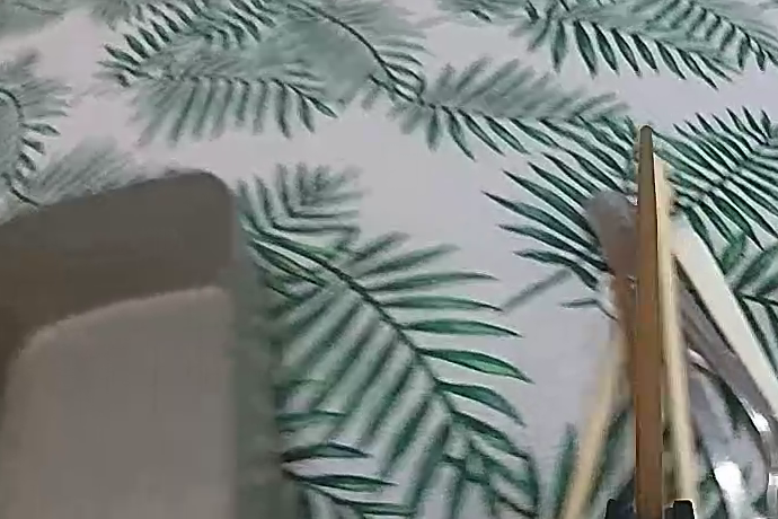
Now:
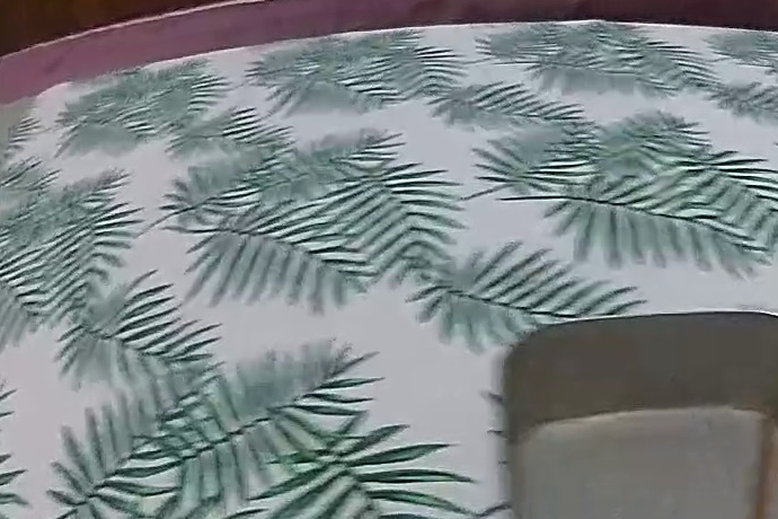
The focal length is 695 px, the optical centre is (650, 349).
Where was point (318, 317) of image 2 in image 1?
out of view
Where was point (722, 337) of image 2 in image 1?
[151, 211]
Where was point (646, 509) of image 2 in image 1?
[97, 417]
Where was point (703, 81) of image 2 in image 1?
out of view
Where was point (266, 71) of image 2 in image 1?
out of view
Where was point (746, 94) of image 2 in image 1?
out of view
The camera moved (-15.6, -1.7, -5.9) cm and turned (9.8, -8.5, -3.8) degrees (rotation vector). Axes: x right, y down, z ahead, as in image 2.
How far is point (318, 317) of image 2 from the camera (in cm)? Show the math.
Match in image 1: out of view, so can't triangulate
Depth ≈ 30.5 cm
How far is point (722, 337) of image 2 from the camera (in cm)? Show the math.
Match in image 1: (151, 211)
Lens distortion: too large to triangulate
Depth ≈ 26.3 cm
